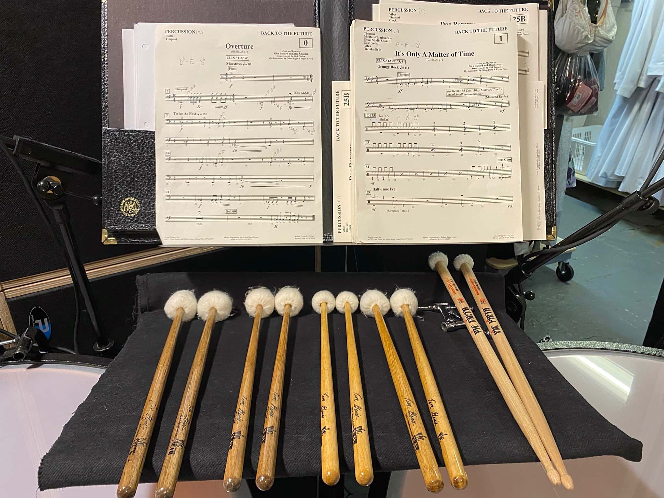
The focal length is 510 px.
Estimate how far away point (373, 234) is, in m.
0.69
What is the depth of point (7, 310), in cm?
100.6
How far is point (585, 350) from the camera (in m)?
0.82
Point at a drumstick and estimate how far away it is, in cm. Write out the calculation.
Position in the image: (494, 365)
Opposite edges: (433, 254), (556, 485)
Span in pixels = sqrt((556 - 433)^2 + (485 - 254)^2) = 262 px
Real span: about 32.4 cm
Distance = focal length * real span / span in pixels = 510 * 32.4 / 262 = 63.1 cm
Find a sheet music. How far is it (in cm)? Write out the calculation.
Position in the image: (436, 133)
Opposite edges: (428, 26), (444, 241)
Span in pixels = sqrt((444 - 428)^2 + (241 - 26)^2) = 216 px
Real span: about 29.1 cm
Distance = focal length * real span / span in pixels = 510 * 29.1 / 216 = 68.7 cm
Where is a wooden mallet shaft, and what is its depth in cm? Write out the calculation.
Position in the image: (516, 374)
Opposite edges: (464, 263), (572, 488)
Span in pixels = sqrt((572 - 464)^2 + (488 - 263)^2) = 250 px
Real span: about 30.6 cm
Distance = focal length * real span / span in pixels = 510 * 30.6 / 250 = 62.4 cm
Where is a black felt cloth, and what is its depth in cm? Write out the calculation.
Position in the image: (299, 416)
Opposite edges: (76, 411), (633, 439)
Span in pixels = sqrt((633 - 76)^2 + (439 - 411)^2) = 558 px
Real span: about 66.8 cm
Distance = focal length * real span / span in pixels = 510 * 66.8 / 558 = 61.1 cm
